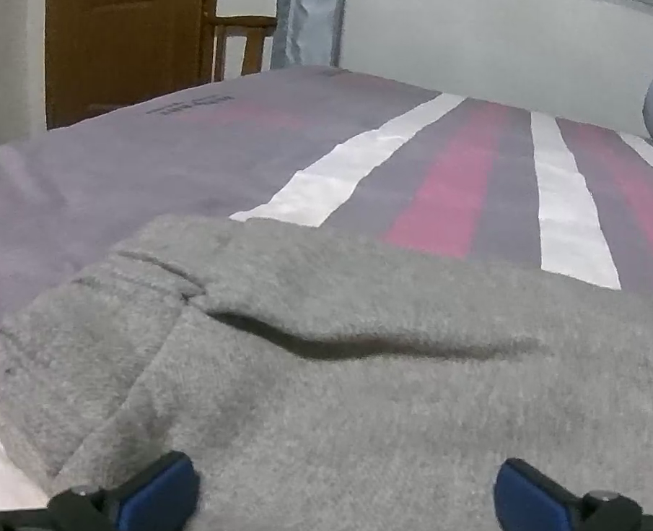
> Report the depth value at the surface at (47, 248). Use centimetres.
28.8
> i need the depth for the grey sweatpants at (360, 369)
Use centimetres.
18.5
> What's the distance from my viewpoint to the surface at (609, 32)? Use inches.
56.6
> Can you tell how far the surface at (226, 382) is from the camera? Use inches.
6.5
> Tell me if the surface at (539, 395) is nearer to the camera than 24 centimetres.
Yes
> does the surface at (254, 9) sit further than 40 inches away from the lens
Yes
